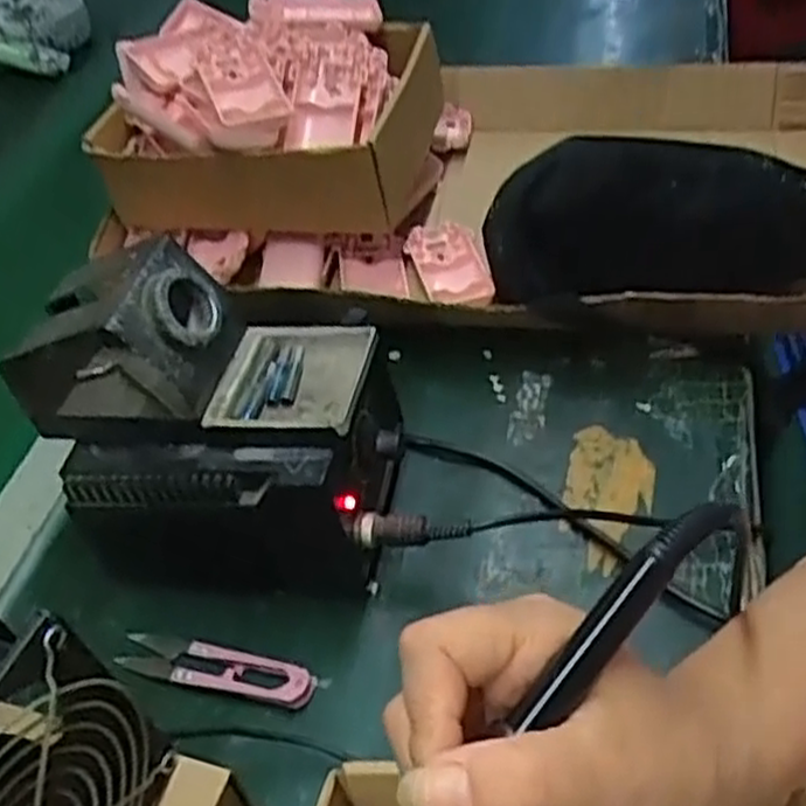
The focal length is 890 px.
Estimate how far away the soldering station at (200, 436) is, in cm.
44.9
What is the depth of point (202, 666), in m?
0.434
